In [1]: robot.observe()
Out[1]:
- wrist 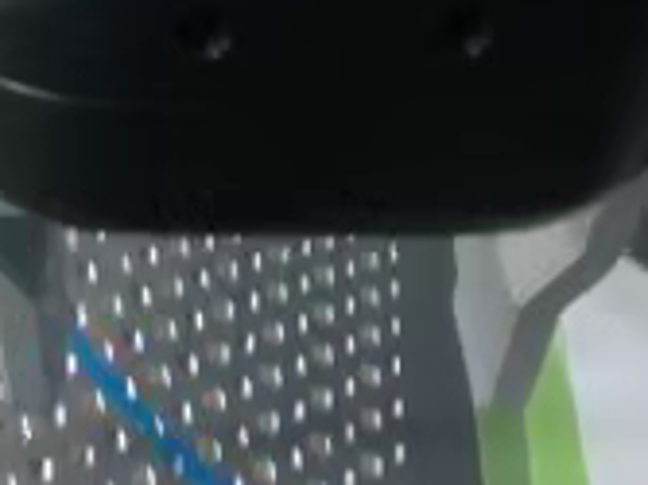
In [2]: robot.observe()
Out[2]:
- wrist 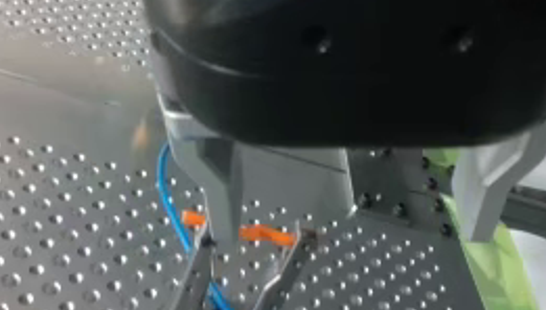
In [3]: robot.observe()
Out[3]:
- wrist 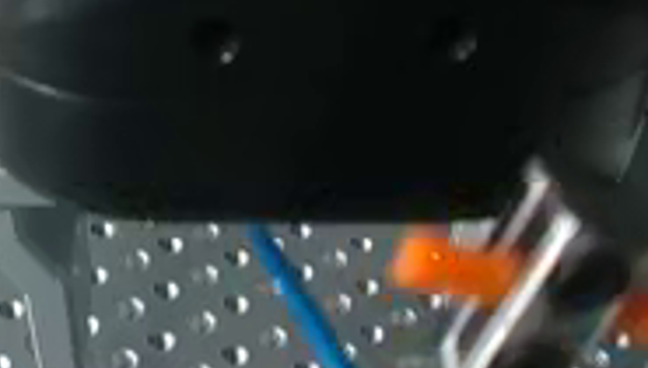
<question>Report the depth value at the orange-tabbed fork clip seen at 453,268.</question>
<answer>It's 0.061 m away.</answer>
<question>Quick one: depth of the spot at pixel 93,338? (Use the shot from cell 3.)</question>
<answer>Approximately 0.265 m.</answer>
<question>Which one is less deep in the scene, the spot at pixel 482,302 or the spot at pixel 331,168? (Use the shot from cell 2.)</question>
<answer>the spot at pixel 482,302</answer>
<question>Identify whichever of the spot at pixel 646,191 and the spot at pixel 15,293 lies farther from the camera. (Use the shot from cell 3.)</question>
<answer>The spot at pixel 646,191 is the farther one.</answer>
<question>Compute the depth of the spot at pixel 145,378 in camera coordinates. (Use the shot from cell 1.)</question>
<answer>0.365 m.</answer>
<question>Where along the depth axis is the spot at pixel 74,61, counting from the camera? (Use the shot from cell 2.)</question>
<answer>0.506 m, roughly.</answer>
